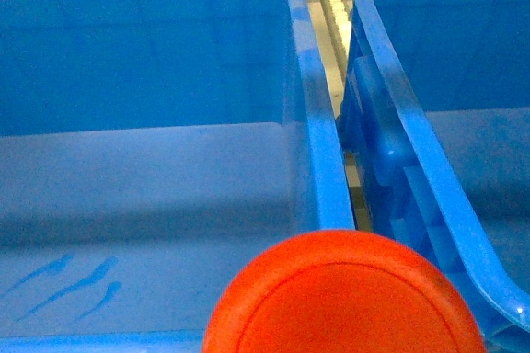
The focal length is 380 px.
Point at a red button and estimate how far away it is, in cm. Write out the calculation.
Pixel: (344, 332)
Edge pixels: (208, 324), (477, 324)
Span in the image = 477 − 208 = 269 px
Physical span ≈ 5.1 cm
Depth = focal length × physical span ÷ span in the image = 380 × 5.1 ÷ 269 = 7.2 cm
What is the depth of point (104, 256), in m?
0.344
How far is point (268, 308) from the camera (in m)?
0.070
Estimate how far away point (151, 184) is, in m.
0.392
